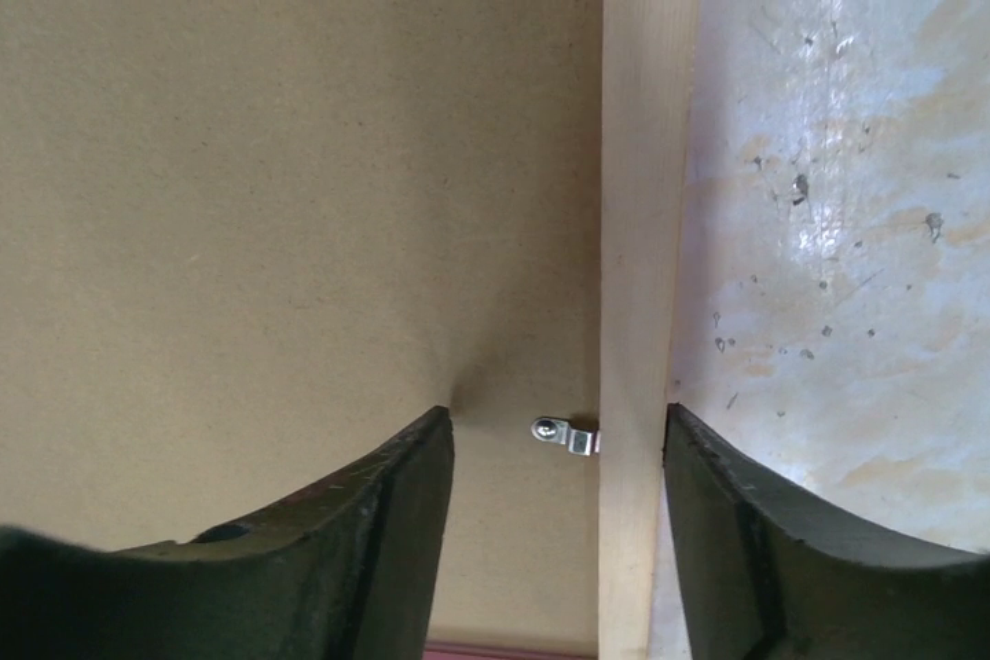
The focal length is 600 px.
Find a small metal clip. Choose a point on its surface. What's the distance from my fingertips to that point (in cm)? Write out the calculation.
Where the fingertips would meet: pixel (556, 416), depth ≈ 14.9 cm
Small metal clip: pixel (553, 429), depth ≈ 16.2 cm
Forward = object depth - fingertip depth = 16.2 - 14.9 = 1.3 cm
Right of the fingertips ≈ -0.1 cm
Down from the fingertips ≈ 0.5 cm
Straight-line distance = √(forward² + right² + down²) = √(1.3² + (-0.1)² + 0.5²) = 1.4 cm
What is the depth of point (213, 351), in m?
0.163
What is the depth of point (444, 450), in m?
0.134
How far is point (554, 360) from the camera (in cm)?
15.2
